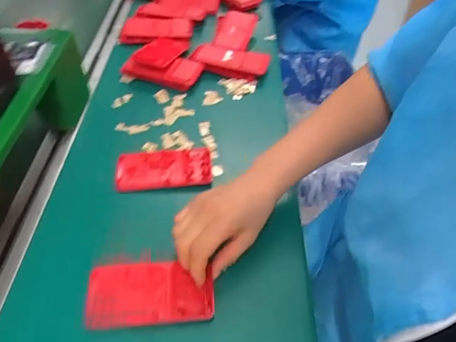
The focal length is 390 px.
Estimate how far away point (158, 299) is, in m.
0.38
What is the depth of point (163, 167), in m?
0.49
